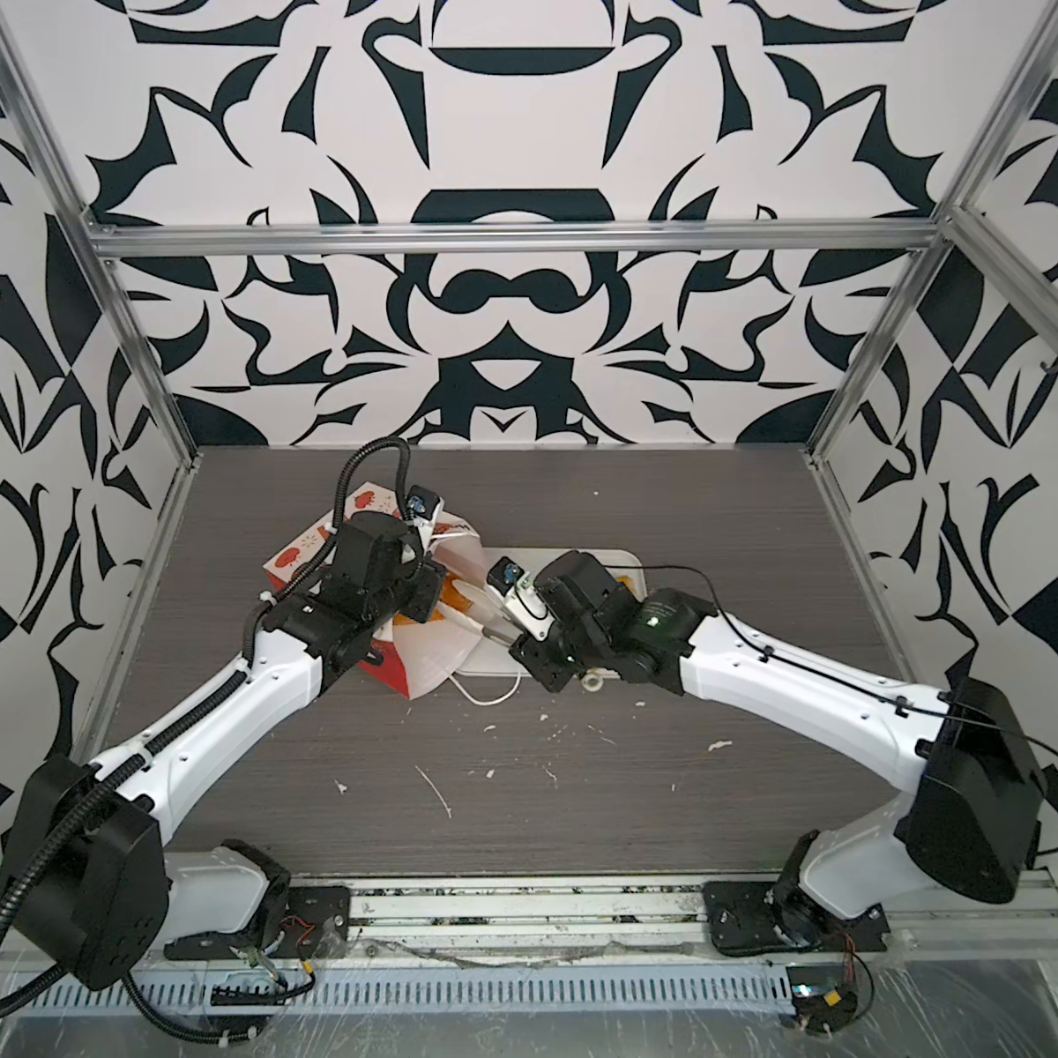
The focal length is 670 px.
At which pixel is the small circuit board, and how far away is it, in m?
(823, 999), 0.708 m
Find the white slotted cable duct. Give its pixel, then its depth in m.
(489, 987), 0.715 m
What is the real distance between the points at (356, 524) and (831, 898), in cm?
56.8
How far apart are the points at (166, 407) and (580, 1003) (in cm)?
106.9
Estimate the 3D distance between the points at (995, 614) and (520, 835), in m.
0.672
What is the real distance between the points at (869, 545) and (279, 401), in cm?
105.9
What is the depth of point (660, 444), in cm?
126.2
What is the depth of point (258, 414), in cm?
121.7
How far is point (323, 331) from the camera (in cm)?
108.6
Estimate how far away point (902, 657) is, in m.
1.016
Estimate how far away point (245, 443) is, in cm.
127.4
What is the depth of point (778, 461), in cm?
125.2
